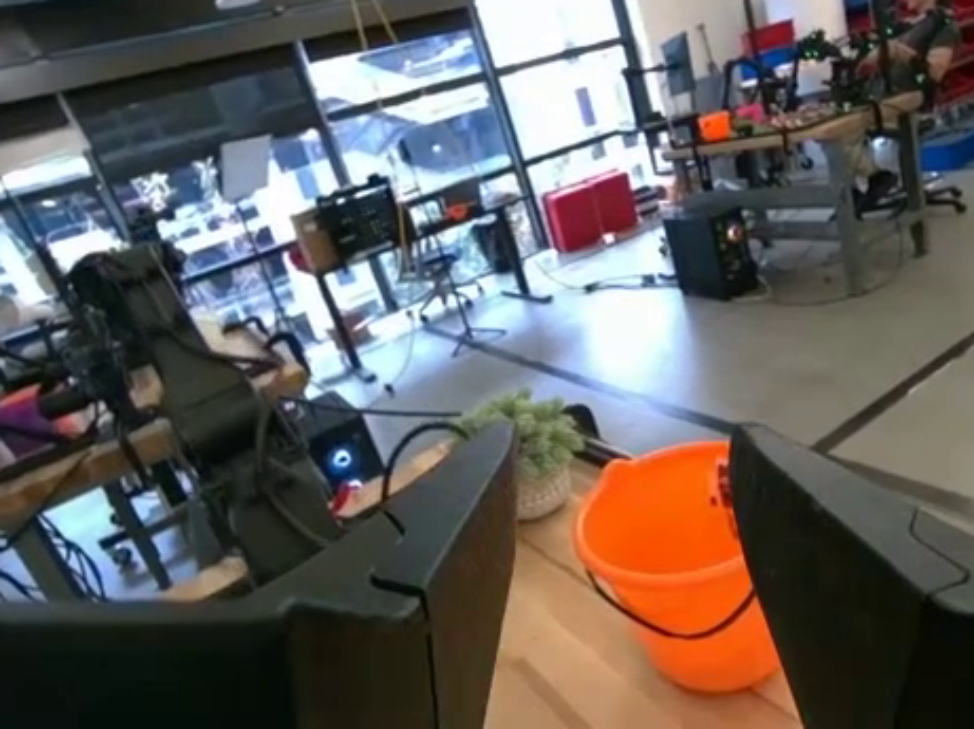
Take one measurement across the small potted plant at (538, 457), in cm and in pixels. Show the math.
Real span ≈ 13.7 cm
Opposite edges: (502, 398), (565, 500)
Apparent span = √((565 − 502)² + (500 − 398)²) = 120 px
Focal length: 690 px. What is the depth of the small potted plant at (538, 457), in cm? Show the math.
Depth = focal length × real span / apparent span = 690 × 13.7 / 120 = 78.8 cm
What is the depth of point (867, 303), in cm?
333.1
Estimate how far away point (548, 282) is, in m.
5.39
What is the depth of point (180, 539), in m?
2.67
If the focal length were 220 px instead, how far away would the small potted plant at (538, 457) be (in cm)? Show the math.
Depth = focal length × real span / apparent span = 220 × 13.7 / 120 = 25.1 cm
